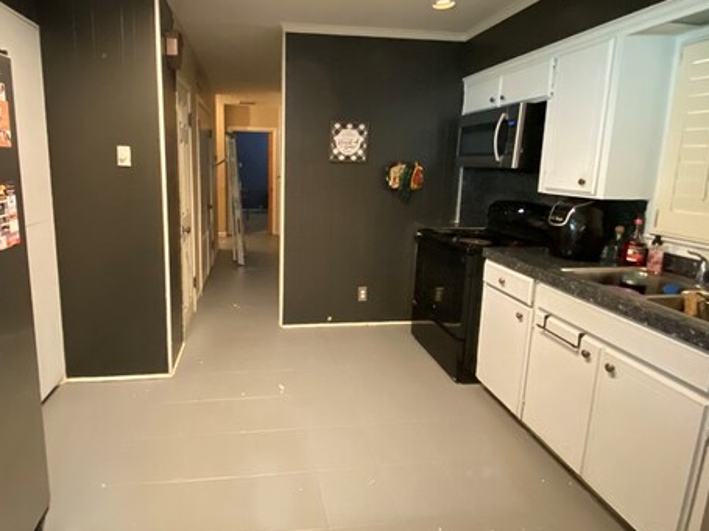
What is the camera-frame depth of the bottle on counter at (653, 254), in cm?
197.5
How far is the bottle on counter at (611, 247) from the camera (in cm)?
219.1
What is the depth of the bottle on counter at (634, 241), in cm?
209.0
